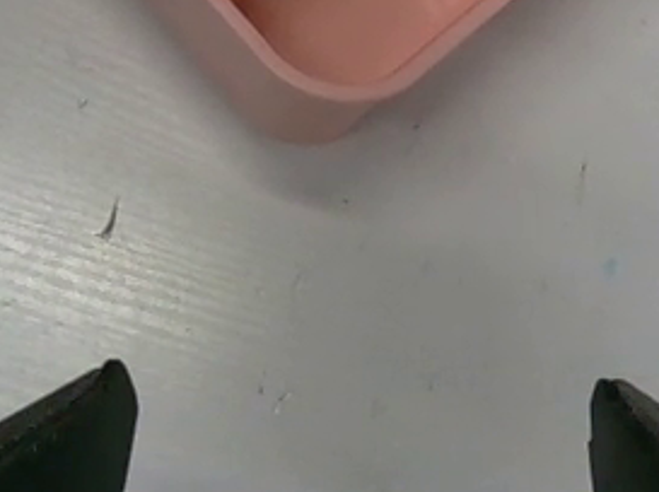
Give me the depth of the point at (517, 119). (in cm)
~34.2 cm
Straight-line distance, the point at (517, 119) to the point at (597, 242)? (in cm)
~5.3 cm
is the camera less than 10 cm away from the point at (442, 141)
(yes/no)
no
